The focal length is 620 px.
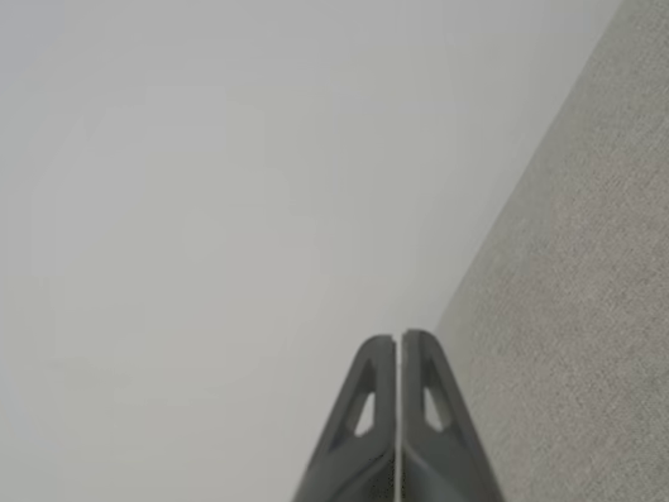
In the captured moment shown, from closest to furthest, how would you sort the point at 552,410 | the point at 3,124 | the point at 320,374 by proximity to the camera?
the point at 552,410 → the point at 3,124 → the point at 320,374

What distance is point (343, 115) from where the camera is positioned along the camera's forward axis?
0.581m

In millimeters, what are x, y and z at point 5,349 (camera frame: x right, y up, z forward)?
(-353, -106, 701)

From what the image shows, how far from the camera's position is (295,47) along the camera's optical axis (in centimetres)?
54.9

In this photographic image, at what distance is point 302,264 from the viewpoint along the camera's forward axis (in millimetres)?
659

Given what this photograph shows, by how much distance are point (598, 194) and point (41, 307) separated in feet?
1.912

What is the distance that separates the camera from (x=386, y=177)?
0.611 m

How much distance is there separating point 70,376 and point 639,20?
66.1 cm

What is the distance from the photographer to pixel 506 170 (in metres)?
0.600

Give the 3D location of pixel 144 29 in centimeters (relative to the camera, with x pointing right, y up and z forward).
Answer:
(-15.9, 18.6, 53.8)

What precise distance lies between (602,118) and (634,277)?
0.112 meters

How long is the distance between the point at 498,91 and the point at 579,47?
7.9 cm

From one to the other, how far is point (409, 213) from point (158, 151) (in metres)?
0.246

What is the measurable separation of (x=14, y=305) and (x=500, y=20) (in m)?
0.556

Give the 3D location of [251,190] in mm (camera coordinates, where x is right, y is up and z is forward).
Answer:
(-81, 59, 617)

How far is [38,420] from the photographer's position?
752 mm

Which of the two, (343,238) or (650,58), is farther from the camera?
(343,238)

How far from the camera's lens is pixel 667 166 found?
25.2 centimetres

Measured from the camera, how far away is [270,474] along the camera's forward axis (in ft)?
2.678

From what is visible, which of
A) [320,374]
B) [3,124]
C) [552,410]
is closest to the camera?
[552,410]

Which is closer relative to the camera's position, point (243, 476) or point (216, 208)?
point (216, 208)

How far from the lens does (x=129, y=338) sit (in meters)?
0.700
